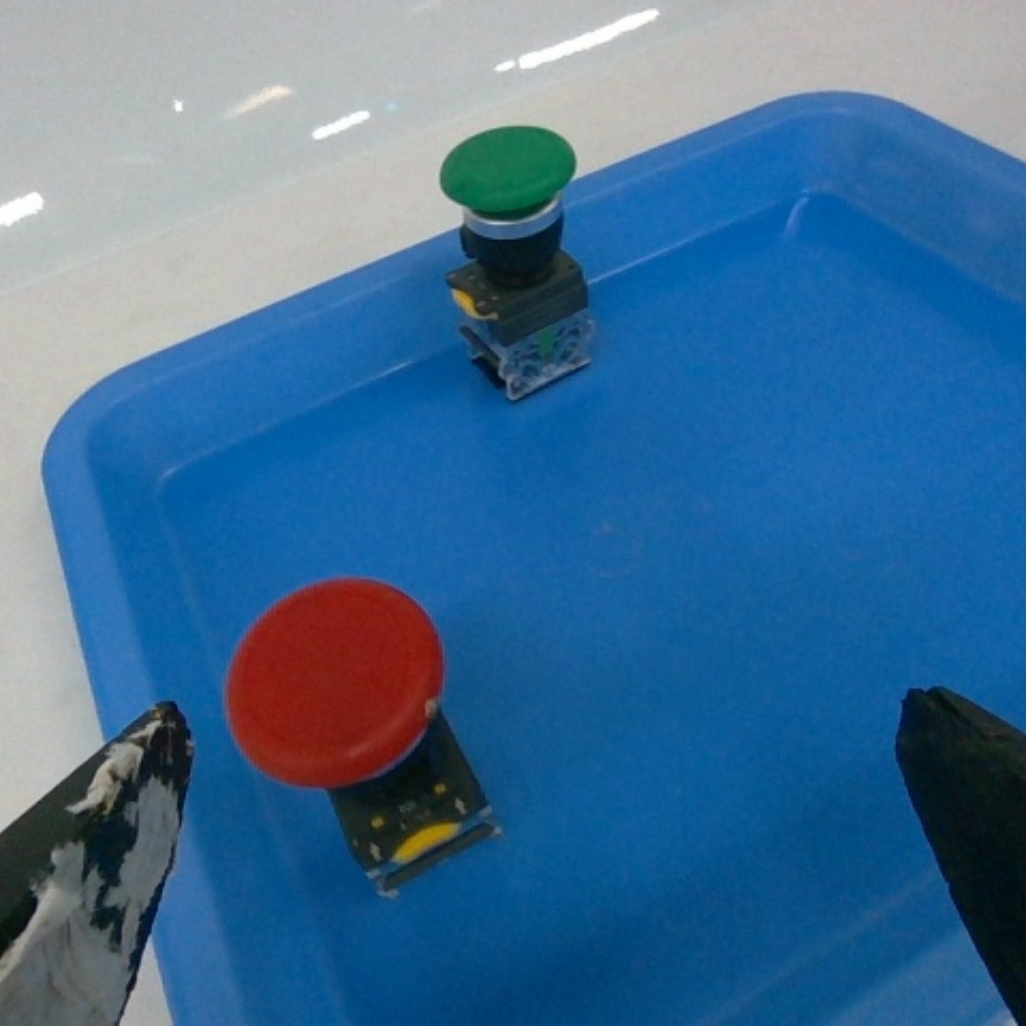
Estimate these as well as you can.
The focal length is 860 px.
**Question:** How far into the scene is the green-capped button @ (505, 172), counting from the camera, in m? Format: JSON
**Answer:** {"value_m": 0.23}

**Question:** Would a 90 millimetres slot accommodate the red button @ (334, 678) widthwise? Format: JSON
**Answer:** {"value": true}

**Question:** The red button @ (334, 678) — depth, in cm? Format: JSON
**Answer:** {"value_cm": 15}

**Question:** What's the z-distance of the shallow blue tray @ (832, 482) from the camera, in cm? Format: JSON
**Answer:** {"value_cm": 25}

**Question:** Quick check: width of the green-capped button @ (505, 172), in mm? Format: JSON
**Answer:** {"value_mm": 36}

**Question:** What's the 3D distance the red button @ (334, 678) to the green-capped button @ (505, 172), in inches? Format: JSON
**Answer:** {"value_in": 6}

